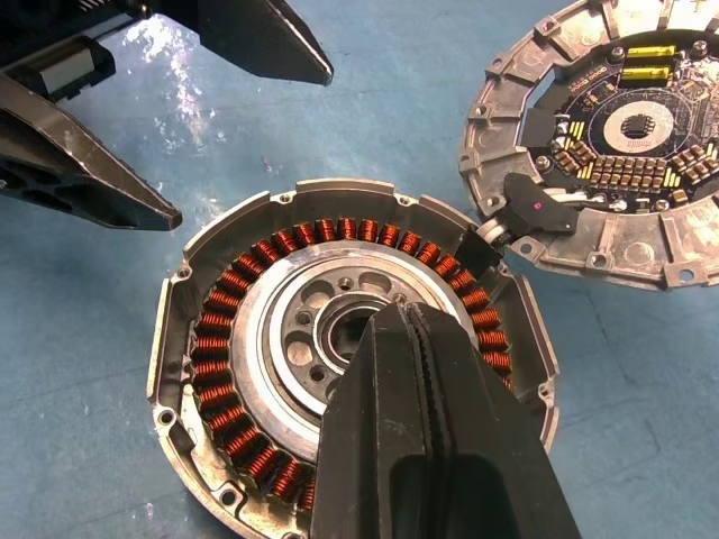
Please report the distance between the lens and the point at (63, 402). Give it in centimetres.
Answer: Along the camera's viewing axis, the point at (63, 402) is 12.2 cm out.
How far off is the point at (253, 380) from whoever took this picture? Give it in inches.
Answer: Relative to the camera, the point at (253, 380) sits at a depth of 4.1 in.
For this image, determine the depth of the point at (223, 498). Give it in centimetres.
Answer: Along the camera's viewing axis, the point at (223, 498) is 9.6 cm out.
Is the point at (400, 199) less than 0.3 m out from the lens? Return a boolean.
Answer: True
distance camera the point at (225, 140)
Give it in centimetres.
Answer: From the viewpoint of this photo, the point at (225, 140) is 17.9 cm away.
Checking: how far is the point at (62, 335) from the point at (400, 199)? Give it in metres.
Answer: The Euclidean distance from the point at (62, 335) to the point at (400, 199) measures 0.109 m.
